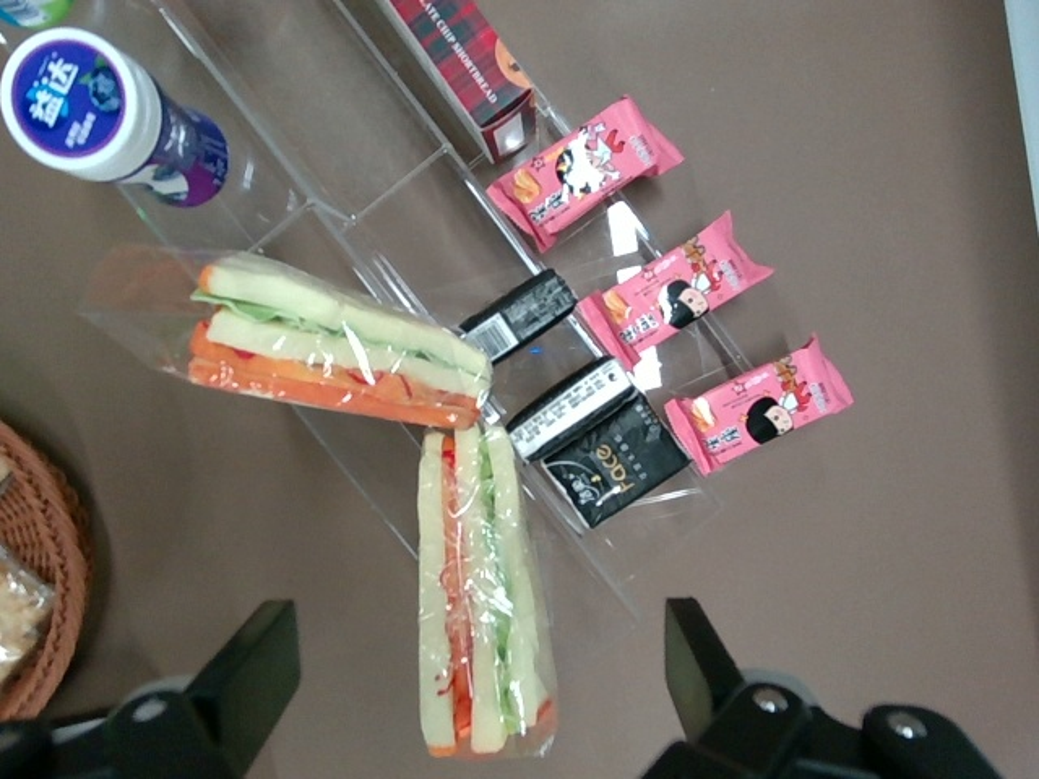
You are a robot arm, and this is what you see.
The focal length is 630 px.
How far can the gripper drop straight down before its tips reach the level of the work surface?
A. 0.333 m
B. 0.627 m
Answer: A.
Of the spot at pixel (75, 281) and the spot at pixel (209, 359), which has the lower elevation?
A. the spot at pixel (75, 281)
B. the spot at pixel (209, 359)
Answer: A.
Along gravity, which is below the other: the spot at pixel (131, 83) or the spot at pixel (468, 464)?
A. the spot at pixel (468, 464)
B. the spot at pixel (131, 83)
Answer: A.
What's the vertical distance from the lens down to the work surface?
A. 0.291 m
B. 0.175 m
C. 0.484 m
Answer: C.
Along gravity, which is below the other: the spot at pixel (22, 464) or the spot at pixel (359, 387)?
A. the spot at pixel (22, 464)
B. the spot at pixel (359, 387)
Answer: A.
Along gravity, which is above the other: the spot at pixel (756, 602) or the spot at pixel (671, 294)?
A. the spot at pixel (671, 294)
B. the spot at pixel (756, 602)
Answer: A.
